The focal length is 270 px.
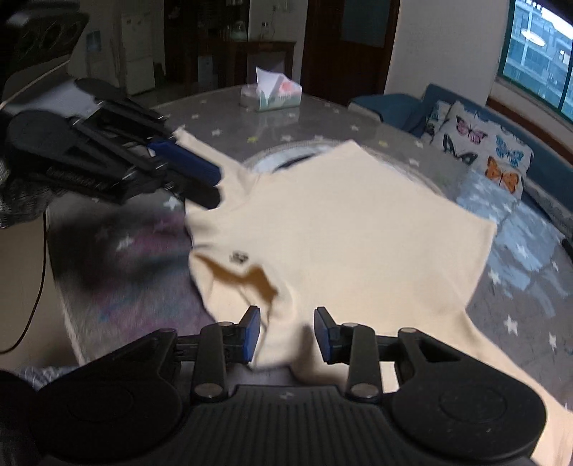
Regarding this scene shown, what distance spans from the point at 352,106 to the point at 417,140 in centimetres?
82.6

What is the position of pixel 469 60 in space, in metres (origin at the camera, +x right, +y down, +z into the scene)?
(1.266, -1.307, 1.152)

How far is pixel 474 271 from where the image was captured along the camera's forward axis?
0.798ft

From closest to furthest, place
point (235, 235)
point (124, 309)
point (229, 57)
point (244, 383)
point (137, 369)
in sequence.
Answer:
point (137, 369) → point (244, 383) → point (124, 309) → point (235, 235) → point (229, 57)

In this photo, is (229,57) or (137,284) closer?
(137,284)

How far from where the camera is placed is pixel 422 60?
4.564 feet

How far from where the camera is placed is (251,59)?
2.385 meters

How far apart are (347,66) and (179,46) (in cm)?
305.4

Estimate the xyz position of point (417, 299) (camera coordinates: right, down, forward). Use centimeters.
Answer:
(11.7, 4.6, 21.5)

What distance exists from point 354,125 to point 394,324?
1.540 feet

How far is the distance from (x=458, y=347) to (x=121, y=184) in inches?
10.35

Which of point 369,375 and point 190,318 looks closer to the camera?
point 369,375

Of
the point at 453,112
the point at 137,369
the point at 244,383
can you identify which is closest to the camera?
the point at 137,369

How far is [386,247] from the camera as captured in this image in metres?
0.265

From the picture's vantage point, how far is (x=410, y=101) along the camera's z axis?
4.579 feet

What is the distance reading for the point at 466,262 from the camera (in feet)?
0.831

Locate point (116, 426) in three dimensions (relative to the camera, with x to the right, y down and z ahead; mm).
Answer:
(-34, 36, 36)

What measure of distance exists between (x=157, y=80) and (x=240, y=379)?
5.065 meters

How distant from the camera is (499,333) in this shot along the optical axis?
0.196 m

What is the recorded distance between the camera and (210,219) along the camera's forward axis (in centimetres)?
26.0

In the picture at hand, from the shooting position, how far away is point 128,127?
0.508 feet

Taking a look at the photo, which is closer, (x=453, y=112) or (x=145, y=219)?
(x=145, y=219)

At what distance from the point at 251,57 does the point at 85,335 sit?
309.8cm
